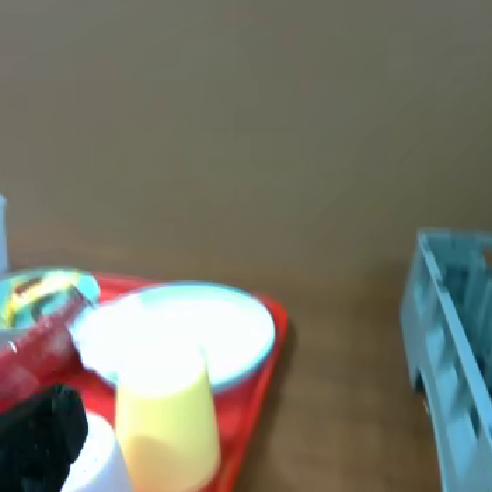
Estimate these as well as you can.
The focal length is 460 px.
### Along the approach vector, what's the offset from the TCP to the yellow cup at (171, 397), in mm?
About 144 mm.

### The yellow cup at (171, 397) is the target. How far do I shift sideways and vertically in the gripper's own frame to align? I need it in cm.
7.7 cm left and 13.4 cm down.

